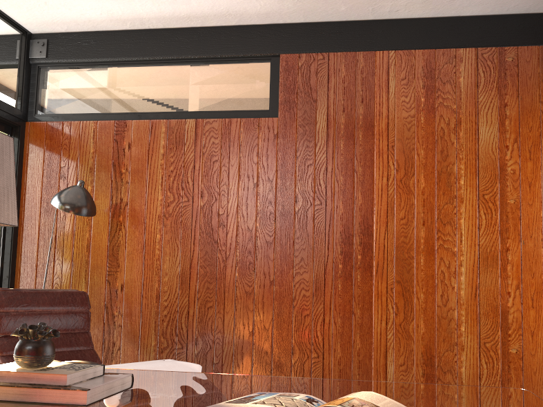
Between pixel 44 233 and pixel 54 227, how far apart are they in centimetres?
8

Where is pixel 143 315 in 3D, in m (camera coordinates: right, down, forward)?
(-0.79, 0.69, 3.78)

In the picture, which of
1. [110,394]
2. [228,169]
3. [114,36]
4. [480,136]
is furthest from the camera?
[114,36]

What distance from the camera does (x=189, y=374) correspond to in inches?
78.0

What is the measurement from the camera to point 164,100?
3991 mm

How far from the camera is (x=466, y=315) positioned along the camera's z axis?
3.46 meters

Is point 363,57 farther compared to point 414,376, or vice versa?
point 363,57

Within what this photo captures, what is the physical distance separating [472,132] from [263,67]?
52.9 inches

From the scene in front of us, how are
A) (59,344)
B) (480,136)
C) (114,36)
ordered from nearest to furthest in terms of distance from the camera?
(59,344), (480,136), (114,36)

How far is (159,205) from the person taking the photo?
3864 millimetres

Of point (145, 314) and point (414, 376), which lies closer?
point (414, 376)

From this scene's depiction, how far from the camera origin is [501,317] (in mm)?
3428

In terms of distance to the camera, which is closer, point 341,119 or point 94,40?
point 341,119

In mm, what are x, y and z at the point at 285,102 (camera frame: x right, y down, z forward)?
(90, -626, 3815)

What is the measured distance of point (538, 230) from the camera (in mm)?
3459

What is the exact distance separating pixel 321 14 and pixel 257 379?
2.53 m

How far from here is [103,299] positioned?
3840 millimetres

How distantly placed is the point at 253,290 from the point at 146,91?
1.47 m

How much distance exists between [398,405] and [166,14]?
307cm

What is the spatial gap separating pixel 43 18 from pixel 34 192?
1.11 metres

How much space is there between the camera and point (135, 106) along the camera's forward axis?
4020mm

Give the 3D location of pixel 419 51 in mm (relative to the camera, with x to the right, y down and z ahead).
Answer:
(898, -919, 3716)

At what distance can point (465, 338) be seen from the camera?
3.45 m
